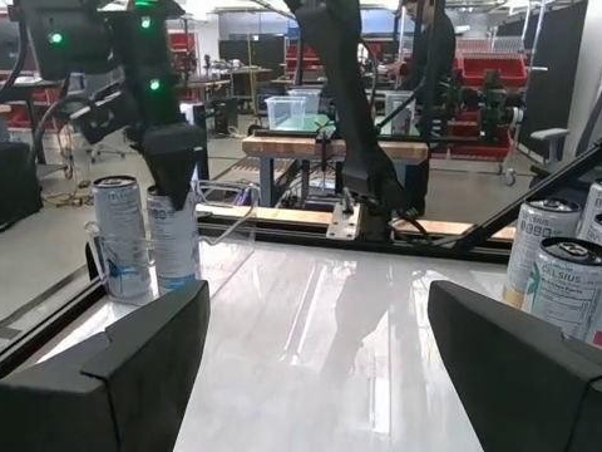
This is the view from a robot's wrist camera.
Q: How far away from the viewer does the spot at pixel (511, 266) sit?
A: 49.7 centimeters
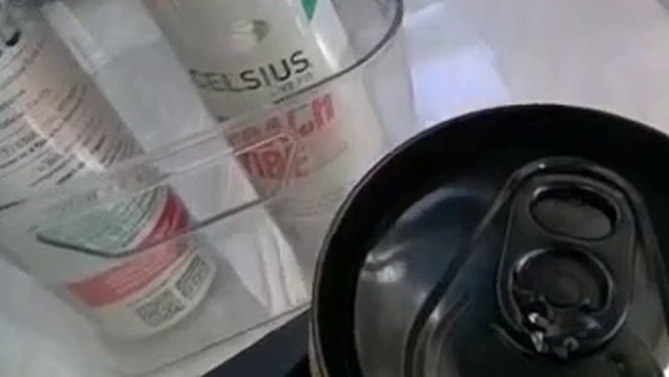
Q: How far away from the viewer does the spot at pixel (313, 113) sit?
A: 21.3 centimeters
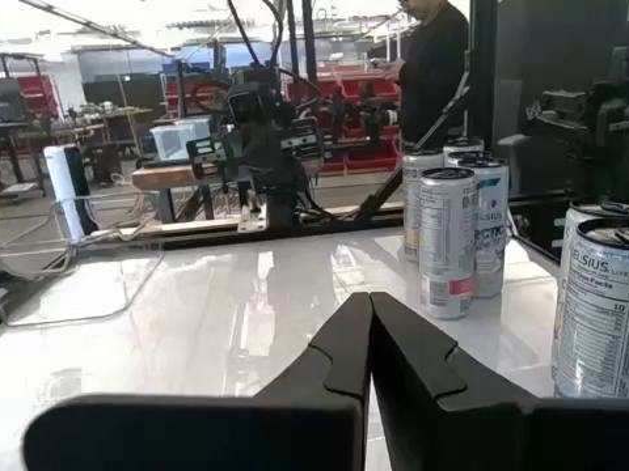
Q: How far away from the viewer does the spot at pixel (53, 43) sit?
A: 378.5 centimeters
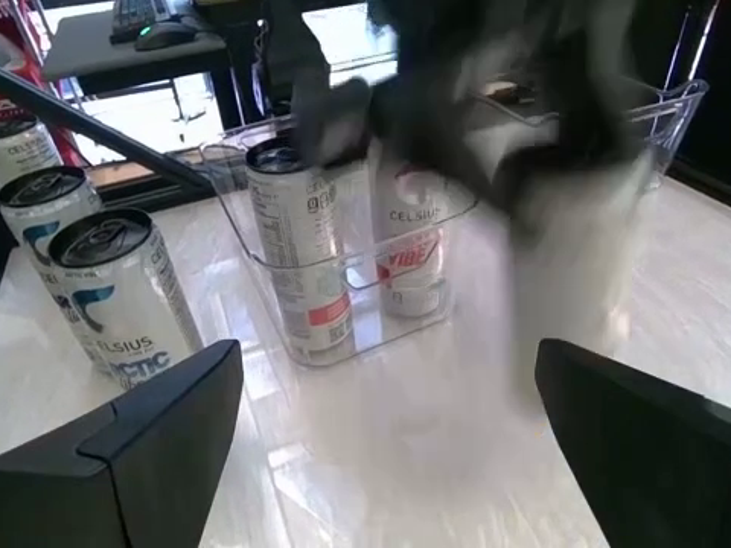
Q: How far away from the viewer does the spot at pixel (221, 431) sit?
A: 9.2 centimeters
